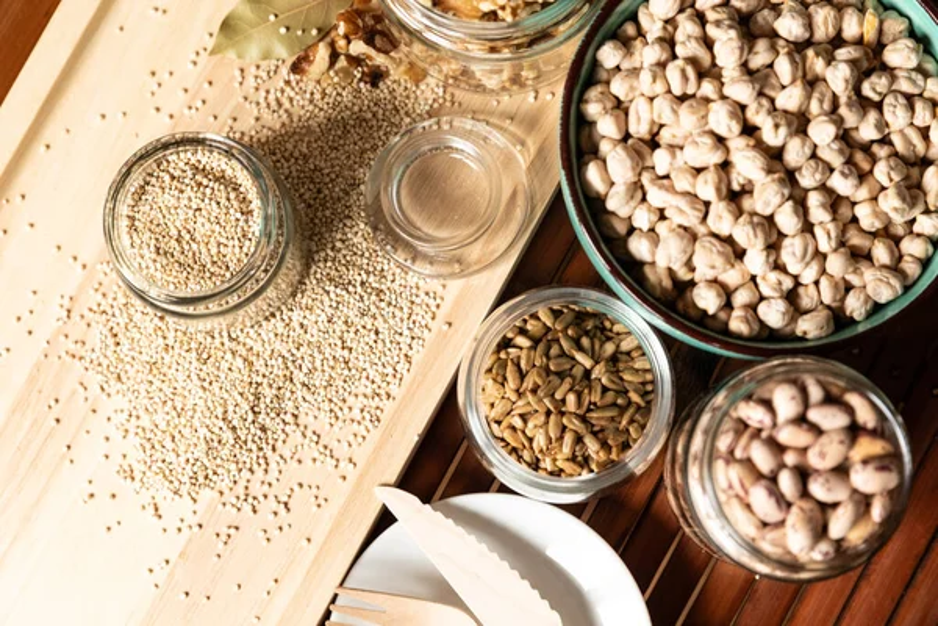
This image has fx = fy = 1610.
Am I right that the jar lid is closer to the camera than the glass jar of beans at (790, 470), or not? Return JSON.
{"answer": false}

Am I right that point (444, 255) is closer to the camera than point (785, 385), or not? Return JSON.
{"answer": false}

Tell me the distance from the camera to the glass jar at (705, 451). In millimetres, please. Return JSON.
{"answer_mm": 469}

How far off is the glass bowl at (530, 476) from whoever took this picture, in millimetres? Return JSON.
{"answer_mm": 507}

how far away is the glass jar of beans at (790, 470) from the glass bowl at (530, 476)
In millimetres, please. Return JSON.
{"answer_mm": 89}

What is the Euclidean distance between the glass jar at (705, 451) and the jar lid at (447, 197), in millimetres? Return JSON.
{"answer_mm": 129}

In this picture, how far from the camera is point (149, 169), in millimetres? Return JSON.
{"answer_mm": 512}

